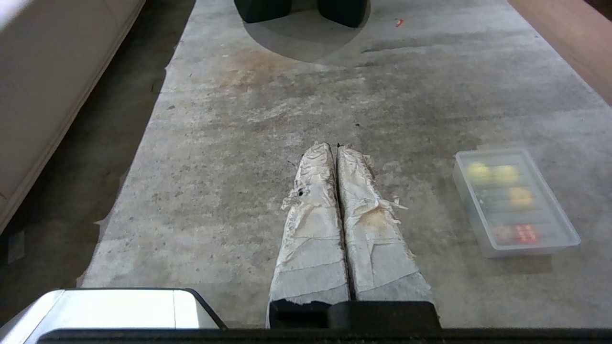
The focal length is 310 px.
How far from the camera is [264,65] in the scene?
4.004ft

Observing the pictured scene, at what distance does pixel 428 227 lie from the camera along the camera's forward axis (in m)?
0.77

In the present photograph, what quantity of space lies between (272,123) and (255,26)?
642 millimetres

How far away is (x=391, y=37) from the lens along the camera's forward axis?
1277 millimetres

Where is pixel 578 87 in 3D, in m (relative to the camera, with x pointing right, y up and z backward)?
(0.913, 0.293, -1.025)

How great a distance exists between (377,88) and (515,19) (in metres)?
0.76

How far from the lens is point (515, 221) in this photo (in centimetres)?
76.4

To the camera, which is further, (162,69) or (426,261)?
(162,69)

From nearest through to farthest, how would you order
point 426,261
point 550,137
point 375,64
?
point 426,261 → point 550,137 → point 375,64

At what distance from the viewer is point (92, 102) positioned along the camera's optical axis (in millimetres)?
1165

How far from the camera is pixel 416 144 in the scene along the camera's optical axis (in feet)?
3.05

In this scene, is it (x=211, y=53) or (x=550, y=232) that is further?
(x=211, y=53)

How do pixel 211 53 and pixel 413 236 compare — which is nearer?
pixel 413 236

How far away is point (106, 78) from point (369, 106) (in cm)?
106.7

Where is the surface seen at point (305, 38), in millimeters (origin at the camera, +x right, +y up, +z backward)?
(-7, 580, -1313)

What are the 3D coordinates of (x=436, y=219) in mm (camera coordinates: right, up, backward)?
(330, -116, -786)

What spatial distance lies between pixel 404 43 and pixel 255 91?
0.64 metres

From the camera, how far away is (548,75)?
107.1cm

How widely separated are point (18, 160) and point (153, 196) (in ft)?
1.00

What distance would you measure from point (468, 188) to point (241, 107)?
76.2 cm

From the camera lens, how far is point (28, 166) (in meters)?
0.75

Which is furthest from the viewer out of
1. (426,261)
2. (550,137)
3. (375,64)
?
(375,64)

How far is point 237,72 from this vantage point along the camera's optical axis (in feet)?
3.95
